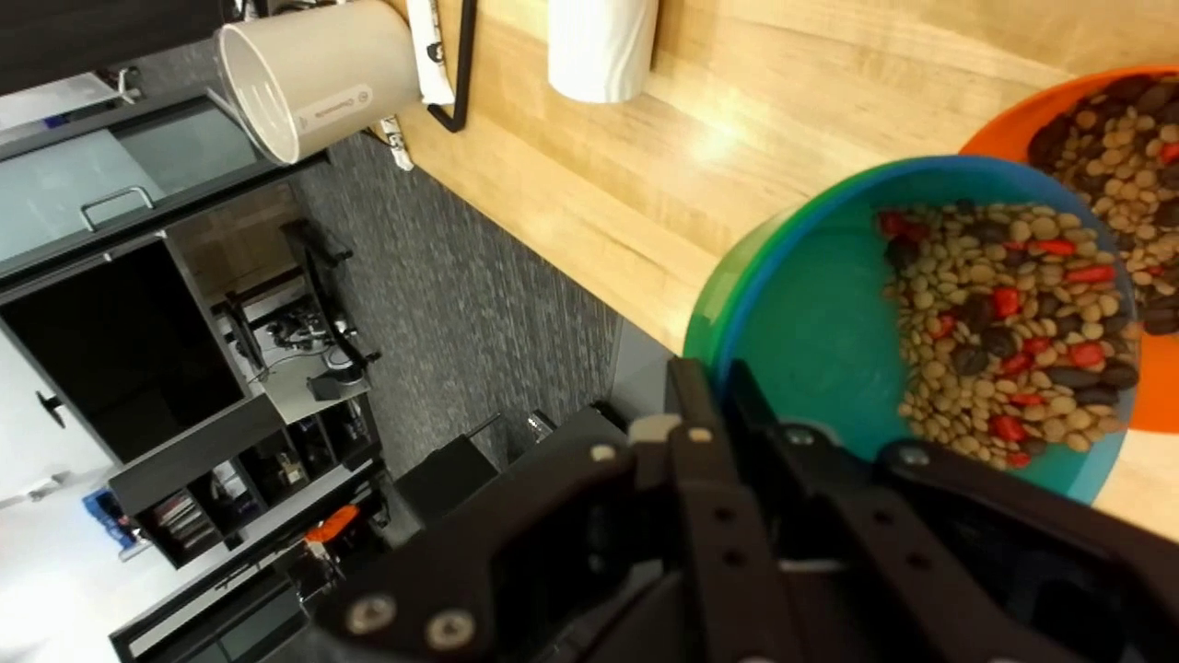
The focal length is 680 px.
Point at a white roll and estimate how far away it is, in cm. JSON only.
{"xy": [600, 30], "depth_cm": 31.9}
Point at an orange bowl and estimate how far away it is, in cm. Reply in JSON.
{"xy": [1000, 141], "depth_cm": 22.5}
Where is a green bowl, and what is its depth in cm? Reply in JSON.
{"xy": [792, 314], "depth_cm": 19.7}
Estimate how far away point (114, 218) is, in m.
2.787
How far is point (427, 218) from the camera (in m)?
2.661
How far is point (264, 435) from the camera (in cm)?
395.7
